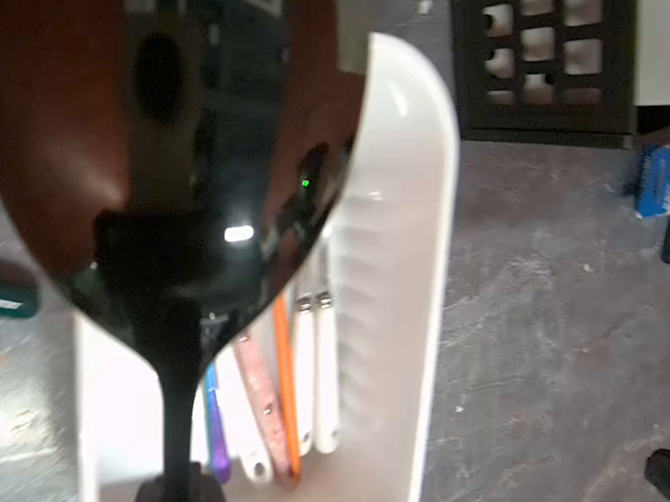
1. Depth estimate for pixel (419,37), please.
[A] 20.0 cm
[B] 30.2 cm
B
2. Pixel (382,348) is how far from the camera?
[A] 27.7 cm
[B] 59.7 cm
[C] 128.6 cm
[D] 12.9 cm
A
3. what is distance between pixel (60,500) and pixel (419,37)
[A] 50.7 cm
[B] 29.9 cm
B
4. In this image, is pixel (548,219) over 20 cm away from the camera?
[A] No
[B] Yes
B
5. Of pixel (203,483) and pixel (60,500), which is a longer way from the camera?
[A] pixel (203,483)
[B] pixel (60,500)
B
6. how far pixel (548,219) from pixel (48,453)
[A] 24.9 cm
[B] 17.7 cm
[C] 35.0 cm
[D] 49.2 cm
C
